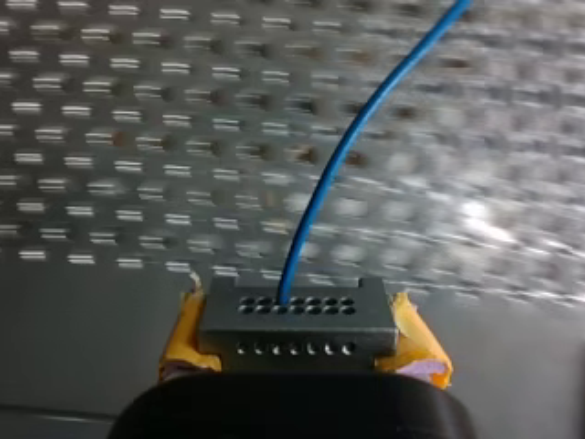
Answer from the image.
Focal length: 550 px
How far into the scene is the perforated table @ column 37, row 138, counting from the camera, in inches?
9 in

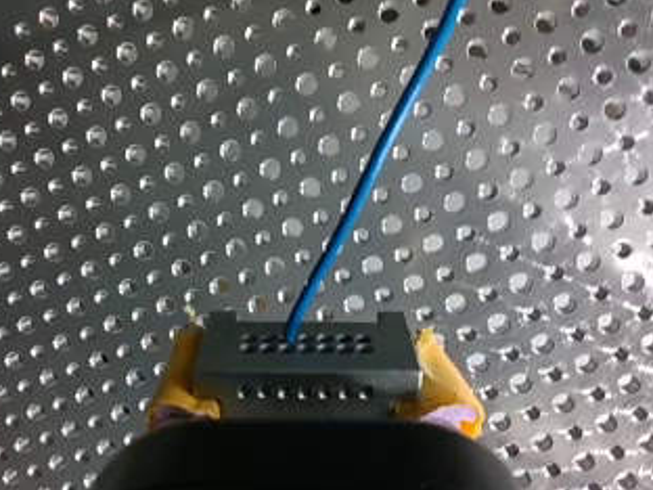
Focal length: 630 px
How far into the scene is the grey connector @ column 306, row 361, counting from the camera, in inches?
5 in

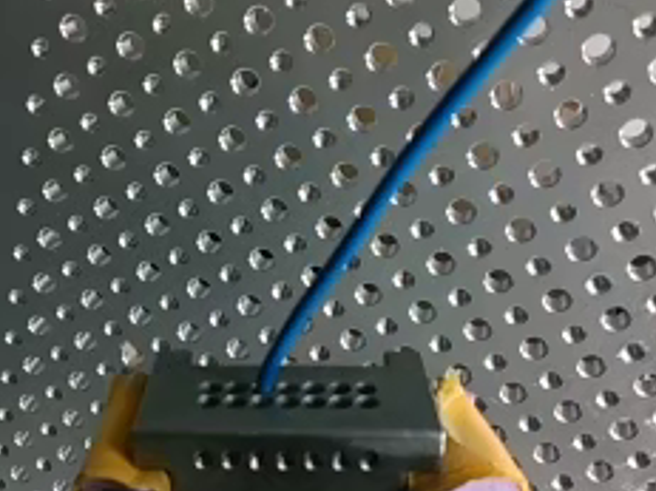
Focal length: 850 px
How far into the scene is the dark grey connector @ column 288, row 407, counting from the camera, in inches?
5 in

